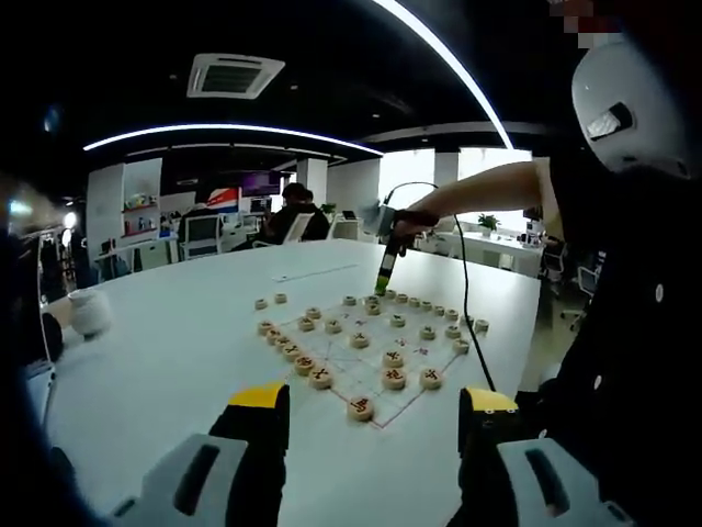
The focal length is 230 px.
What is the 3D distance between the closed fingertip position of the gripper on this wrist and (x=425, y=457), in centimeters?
11.6

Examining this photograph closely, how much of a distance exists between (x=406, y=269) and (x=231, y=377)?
62.1 cm

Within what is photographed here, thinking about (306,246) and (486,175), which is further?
(306,246)

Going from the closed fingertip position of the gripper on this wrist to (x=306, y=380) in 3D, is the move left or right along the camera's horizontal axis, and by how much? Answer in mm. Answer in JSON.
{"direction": "left", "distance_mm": 69}

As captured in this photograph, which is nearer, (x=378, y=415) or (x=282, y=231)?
(x=378, y=415)

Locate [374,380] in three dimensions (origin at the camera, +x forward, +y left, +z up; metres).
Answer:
(0.255, -0.008, -0.115)

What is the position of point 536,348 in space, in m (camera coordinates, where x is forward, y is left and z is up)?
(1.560, -1.475, -0.572)

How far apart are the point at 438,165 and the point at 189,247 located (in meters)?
4.760

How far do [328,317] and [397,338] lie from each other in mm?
132

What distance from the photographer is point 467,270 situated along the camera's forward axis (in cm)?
78.6

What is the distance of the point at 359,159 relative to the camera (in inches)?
218.14

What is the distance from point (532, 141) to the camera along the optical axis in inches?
112.52

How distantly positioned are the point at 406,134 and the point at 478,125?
1.477 metres

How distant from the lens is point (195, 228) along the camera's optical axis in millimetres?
2016

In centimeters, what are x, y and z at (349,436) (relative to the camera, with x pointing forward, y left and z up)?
(17.7, 1.7, -14.0)

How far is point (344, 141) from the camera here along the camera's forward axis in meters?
4.254

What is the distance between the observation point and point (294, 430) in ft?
0.576

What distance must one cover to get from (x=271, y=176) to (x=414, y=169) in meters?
3.276

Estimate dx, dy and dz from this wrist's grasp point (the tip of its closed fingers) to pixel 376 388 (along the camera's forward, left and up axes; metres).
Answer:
(0.118, -0.013, -0.068)

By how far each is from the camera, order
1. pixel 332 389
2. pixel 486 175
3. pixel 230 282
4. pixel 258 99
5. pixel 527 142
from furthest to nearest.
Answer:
pixel 527 142
pixel 258 99
pixel 230 282
pixel 486 175
pixel 332 389

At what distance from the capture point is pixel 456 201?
0.393 metres

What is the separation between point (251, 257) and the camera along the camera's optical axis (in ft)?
2.847

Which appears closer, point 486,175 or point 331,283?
point 486,175

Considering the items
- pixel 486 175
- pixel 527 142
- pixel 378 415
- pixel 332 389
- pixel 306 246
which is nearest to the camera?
pixel 378 415

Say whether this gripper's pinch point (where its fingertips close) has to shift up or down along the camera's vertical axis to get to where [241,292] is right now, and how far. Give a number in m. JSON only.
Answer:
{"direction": "up", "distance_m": 0.027}

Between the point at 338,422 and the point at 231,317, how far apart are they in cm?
30.0

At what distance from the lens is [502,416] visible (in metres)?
0.072
